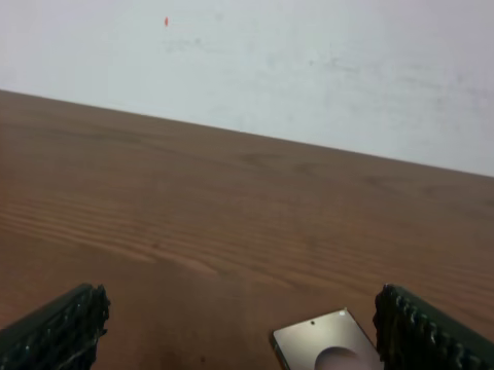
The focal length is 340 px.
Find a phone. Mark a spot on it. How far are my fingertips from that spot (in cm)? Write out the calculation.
Where the fingertips would meet: pixel (239, 303), depth ≈ 9.5 cm
Phone: pixel (323, 343), depth ≈ 26.0 cm
Ahead = object depth - fingertip depth = 26.0 - 9.5 = 16.5 cm
Right of the fingertips ≈ 6.4 cm
Down from the fingertips ≈ 9.1 cm
Distance = √(ahead² + right² + down²) = √(16.5² + 6.4² + 9.1²) = 19.9 cm
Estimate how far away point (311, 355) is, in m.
0.25
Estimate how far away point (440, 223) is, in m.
0.45
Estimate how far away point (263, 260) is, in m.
0.34
